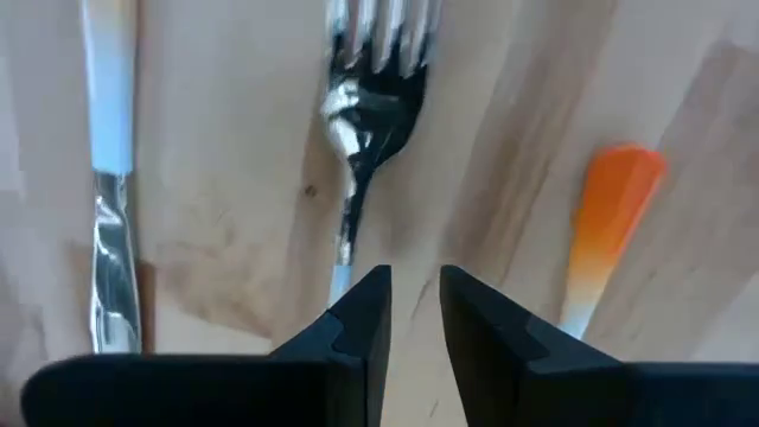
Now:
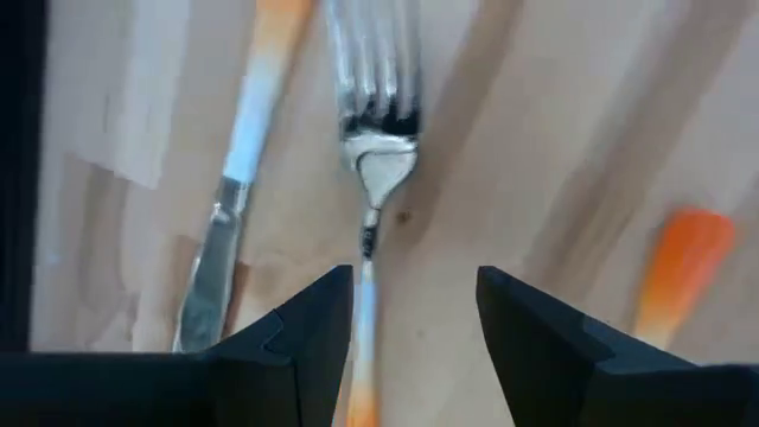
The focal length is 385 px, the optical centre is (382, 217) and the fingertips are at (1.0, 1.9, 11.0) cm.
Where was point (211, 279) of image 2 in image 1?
[115, 284]
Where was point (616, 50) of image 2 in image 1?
out of view
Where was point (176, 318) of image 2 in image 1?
[89, 329]
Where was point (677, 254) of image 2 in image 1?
[606, 198]
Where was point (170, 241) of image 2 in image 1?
[58, 250]
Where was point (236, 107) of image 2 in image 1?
[86, 88]
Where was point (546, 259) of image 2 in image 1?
[471, 218]
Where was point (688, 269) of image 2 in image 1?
[618, 214]
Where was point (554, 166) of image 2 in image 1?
[464, 113]
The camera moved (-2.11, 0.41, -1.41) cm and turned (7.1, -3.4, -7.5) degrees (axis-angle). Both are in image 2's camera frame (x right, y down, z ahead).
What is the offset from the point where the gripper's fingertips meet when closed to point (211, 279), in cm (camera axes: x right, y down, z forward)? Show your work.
Match in image 1: (115, 284)
Lens distortion: small
With the camera's turn undone = (115, 284) rotated by (-7.1, 3.4, 7.5) degrees = (132, 297)
Shift in x = 132 - 211 = -79 px
Pixels from centre = 132 - 382 = -250 px
Depth = (focal length * move right - pixels from centre * move ahead) / shift = (385 * (-2.11) - (-250) * (-1.41)) / (-79) = (-812.35 - 352.5) / (-79) = -1164.85 / (-79) = 14.7 cm
Right of the camera = (x - centre x) * depth / focal length = (211 - 382) * 14.7 / 385 = -6.5 cm
Down from the camera = (y - centre y) * depth / focal length = (279 - 217) * 14.7 / 385 = 2.4 cm
From the fingertips = (right, down, depth) - fingertips = (-6.5, 2.4, 14.7) - (1.0, 1.9, 11.0) = (-7.5, 0.5, 3.7) cm
Between the fingers? no
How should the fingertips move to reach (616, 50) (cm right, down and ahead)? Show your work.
Match in image 1: out of view, so can't triangulate
Depth ≈ 10.2 cm
Right of the camera = (x - centre x) * depth / focal length = (616 - 382) * 10.2 / 385 = 6.2 cm
Down from the camera = (y - centre y) * depth / focal length = (50 - 217) * 10.2 / 385 = -4.4 cm
From the fingertips = (right, down, depth) - fingertips = (6.2, -4.4, 10.2) - (1.0, 1.9, 11.0) = (5.2, -6.3, -0.8) cm
Between the fingers? no
